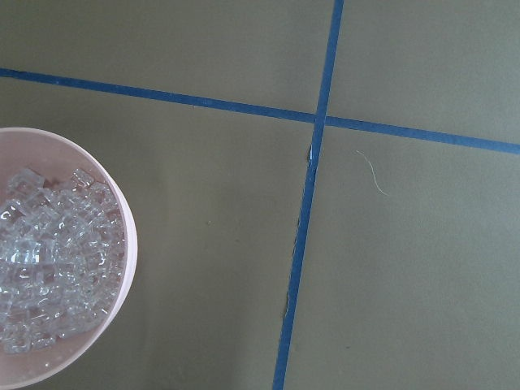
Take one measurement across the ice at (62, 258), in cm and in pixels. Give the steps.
Actual size ≈ 14.3 cm
Edges: (62, 182), (62, 338)
Size in the image = 338 - 182 = 156 px
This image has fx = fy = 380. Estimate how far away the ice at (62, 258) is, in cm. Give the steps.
Distance from the camera = focal length * actual size / size in the image = 380 * 14.3 / 156 = 34.8 cm
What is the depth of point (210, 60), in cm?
40.9
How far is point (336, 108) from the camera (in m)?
0.397
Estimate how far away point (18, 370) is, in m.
0.312
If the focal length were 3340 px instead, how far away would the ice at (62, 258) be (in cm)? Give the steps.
Distance from the camera = focal length * actual size / size in the image = 3340 * 14.3 / 156 = 306.2 cm
